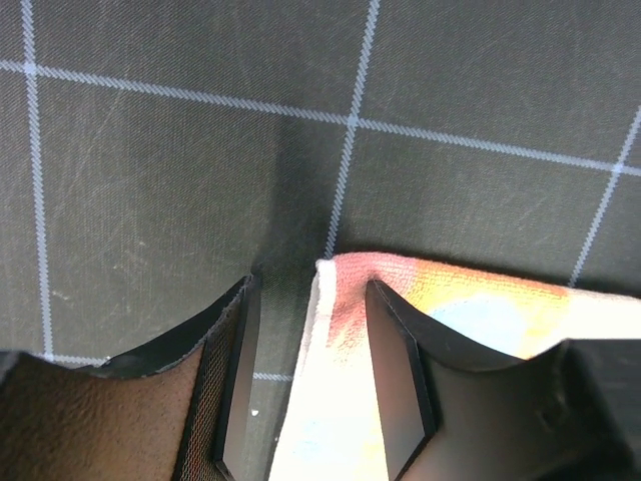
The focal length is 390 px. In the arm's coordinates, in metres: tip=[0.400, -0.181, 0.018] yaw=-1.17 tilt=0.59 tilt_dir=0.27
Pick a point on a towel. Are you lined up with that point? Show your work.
Towel: pixel (331, 440)
Going straight down, the gripper lands at: (312, 290)
Error right in the image ≈ 0.009 m
Error up in the image ≈ -0.074 m
Image right, in the arm's axes = (cos(yaw), sin(yaw)) = (cos(-1.17), sin(-1.17)) = (0.390, -0.921)
Image up, in the arm's axes = (-sin(yaw), cos(yaw)) = (0.921, 0.390)
Move = error right * image right + error up * image up = 0.009 * (0.390, -0.921) + (-0.074) * (0.921, 0.390) = (-0.065, -0.037) m
Target = tip + move = (0.400, -0.181) + (-0.065, -0.037) = (0.335, -0.218) m
Length of the move = sqrt((-0.065)^2 + (-0.037)^2) = 0.075 m
Lined up (within 0.02 m)? 0.075 >= 0.02, so no
